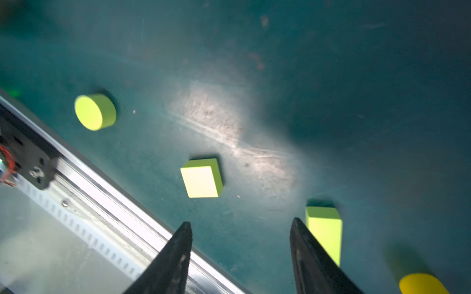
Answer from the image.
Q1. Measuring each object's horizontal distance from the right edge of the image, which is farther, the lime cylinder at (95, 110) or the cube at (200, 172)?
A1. the lime cylinder

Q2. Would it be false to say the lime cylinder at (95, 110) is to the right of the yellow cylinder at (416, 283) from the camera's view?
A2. yes

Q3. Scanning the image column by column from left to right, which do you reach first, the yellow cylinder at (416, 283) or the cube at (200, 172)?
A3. the cube

